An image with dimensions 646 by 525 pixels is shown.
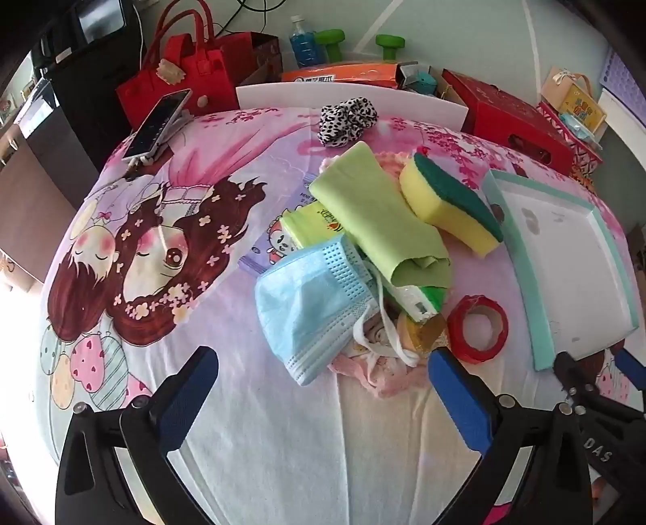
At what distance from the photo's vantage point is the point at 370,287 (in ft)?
0.469

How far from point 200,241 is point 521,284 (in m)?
0.321

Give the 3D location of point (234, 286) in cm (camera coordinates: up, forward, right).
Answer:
(-0.7, 19.5, -7.1)

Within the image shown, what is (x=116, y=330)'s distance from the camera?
0.575 feet

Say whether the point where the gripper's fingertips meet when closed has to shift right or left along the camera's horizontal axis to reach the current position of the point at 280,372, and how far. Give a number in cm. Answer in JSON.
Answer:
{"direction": "left", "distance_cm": 2.9}

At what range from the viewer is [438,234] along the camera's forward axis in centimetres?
17.2

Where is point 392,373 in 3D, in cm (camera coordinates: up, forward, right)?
(-5.8, 14.0, 4.3)

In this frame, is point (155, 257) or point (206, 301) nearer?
point (206, 301)

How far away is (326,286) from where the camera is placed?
135 millimetres

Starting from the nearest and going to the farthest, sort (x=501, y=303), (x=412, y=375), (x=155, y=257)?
(x=412, y=375) < (x=501, y=303) < (x=155, y=257)

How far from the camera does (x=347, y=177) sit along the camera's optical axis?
0.601 feet

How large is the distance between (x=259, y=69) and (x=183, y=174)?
35.5 cm

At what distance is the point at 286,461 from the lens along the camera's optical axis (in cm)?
13.6

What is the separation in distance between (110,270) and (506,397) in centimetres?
33.6

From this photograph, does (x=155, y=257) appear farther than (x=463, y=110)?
No

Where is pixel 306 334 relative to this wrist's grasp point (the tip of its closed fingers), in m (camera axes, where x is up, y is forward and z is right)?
(0.004, 0.003, -0.008)

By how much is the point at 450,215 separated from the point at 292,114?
11.50 inches

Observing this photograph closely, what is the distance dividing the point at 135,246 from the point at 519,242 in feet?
1.320

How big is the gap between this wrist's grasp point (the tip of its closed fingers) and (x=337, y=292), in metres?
0.029

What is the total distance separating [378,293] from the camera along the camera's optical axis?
0.144 meters

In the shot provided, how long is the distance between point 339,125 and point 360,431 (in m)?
0.296

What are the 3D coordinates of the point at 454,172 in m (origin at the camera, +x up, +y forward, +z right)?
(0.135, 0.265, 0.169)

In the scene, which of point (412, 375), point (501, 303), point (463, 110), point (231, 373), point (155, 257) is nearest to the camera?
point (412, 375)

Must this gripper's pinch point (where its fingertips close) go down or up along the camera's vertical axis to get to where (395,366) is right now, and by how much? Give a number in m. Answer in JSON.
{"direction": "down", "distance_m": 0.020}

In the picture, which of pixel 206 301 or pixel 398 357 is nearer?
pixel 398 357

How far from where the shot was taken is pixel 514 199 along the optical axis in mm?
248

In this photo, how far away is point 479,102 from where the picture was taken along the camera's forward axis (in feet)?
1.056
